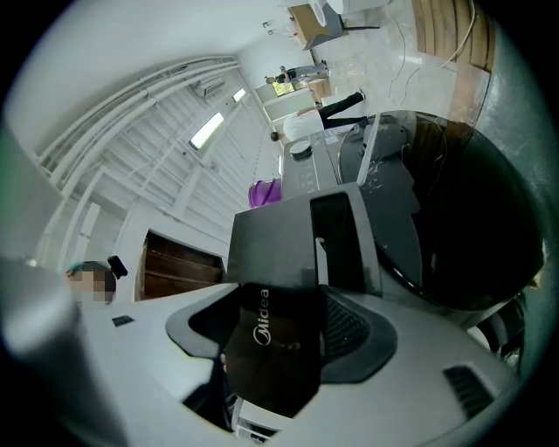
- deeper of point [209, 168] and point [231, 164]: Point [231, 164].
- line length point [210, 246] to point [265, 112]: 5.26 meters.
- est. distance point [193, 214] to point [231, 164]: 1.59 meters.
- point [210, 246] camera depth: 1.78 meters.
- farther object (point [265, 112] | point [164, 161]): Point [265, 112].
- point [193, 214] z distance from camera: 1.83 meters.
